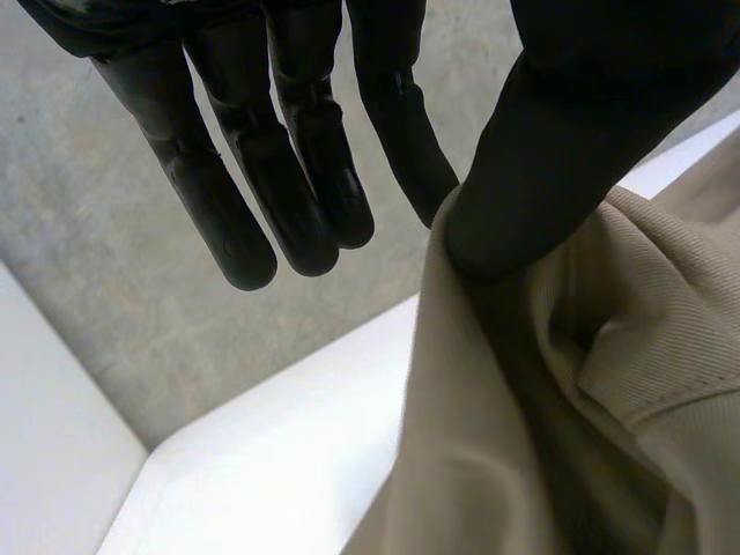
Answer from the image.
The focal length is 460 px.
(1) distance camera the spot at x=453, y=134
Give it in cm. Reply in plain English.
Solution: The spot at x=453, y=134 has a depth from the camera of 68.4 cm.
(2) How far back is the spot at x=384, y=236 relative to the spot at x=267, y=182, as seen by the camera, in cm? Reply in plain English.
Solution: From the viewpoint, the spot at x=384, y=236 is farther than the spot at x=267, y=182 by approximately 56.7 cm.
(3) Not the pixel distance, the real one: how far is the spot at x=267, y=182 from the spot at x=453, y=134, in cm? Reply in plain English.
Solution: The segment joining the spot at x=267, y=182 and the spot at x=453, y=134 has a length of 61.0 cm.
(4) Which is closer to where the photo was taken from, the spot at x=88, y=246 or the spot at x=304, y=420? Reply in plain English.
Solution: The nearer to the camera, of the spot at x=88, y=246 and the spot at x=304, y=420, is the spot at x=304, y=420.
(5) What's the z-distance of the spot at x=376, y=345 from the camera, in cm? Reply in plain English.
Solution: Along the camera's viewing axis, the spot at x=376, y=345 is 61.1 cm out.
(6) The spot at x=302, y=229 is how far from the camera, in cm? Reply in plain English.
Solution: The scene depth at the spot at x=302, y=229 is 13.0 cm.
